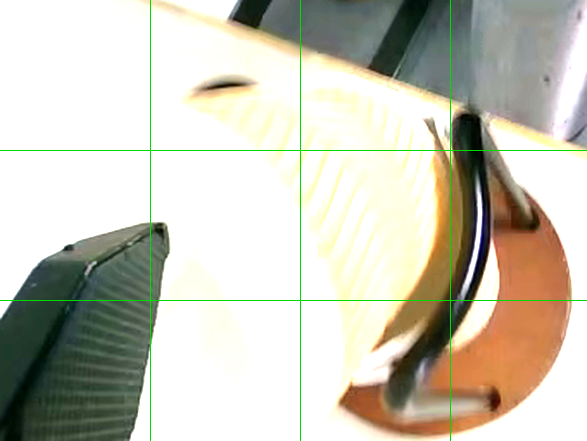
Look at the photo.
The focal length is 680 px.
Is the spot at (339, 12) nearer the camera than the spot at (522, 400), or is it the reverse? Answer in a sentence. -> In this photo, of the spot at (339, 12) and the spot at (522, 400), the one closer to the camera is the spot at (522, 400).
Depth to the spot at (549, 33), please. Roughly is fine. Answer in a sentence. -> Measured from the camera, the spot at (549, 33) is 373 mm away.
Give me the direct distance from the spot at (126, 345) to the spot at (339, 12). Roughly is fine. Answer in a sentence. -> The real-world distance between the spot at (126, 345) and the spot at (339, 12) is approximately 1095 mm.
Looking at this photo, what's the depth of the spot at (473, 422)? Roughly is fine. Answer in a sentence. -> Measured from the camera, the spot at (473, 422) is 233 mm away.
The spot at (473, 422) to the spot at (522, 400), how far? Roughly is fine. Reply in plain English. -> Straight-line distance, the spot at (473, 422) to the spot at (522, 400): 19 mm.
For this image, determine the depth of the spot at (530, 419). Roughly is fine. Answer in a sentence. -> Along the camera's viewing axis, the spot at (530, 419) is 226 mm out.
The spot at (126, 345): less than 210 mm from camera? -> Yes
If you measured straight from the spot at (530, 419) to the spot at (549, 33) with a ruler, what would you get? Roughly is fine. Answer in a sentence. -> The segment joining the spot at (530, 419) and the spot at (549, 33) has a length of 235 mm.
